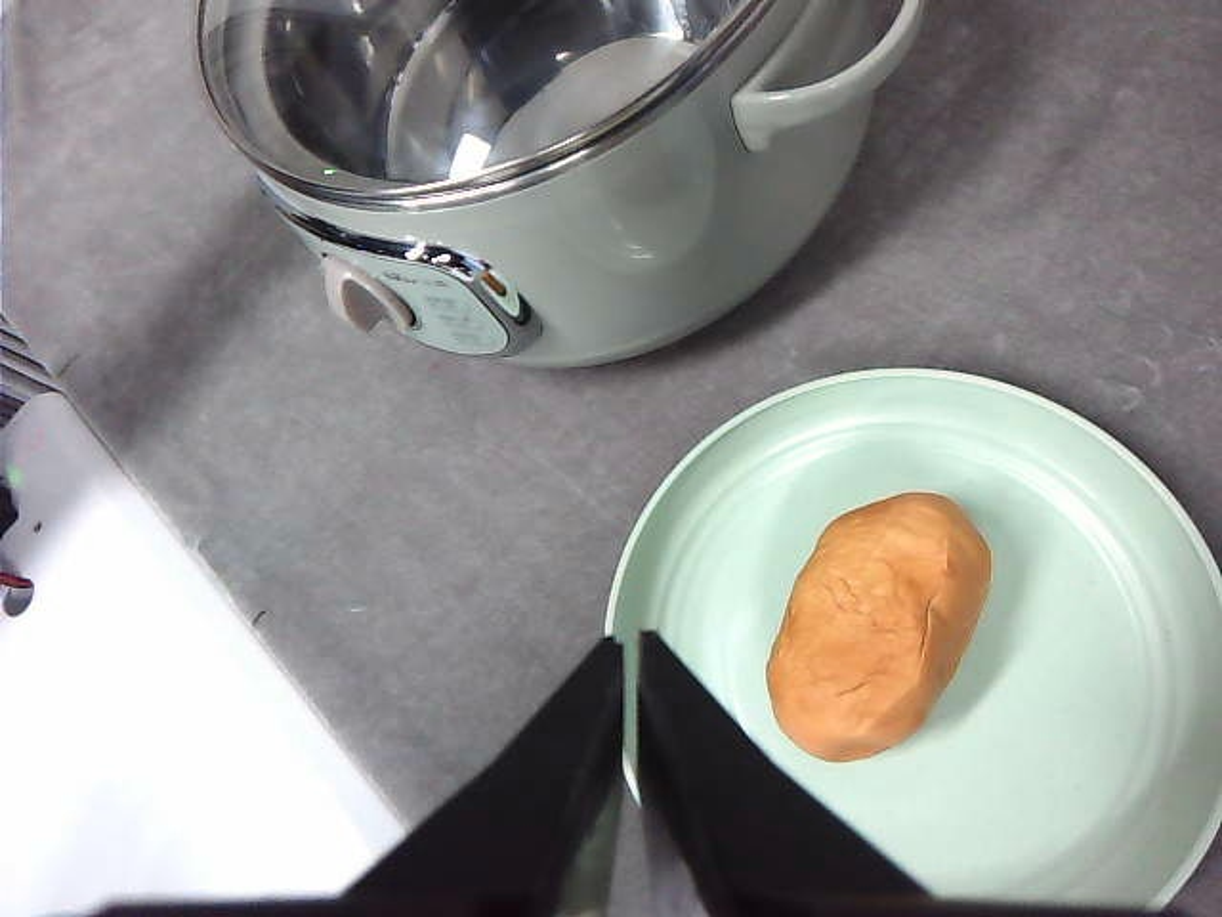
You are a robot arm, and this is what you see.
If the potato stays put and the lidded steamer is nudged so they touch, which way is the lidded steamer nudged, left or right, as the camera sees it?
right

To carry the potato over to the lidded steamer, should the arm head toward the right side of the frame?
no

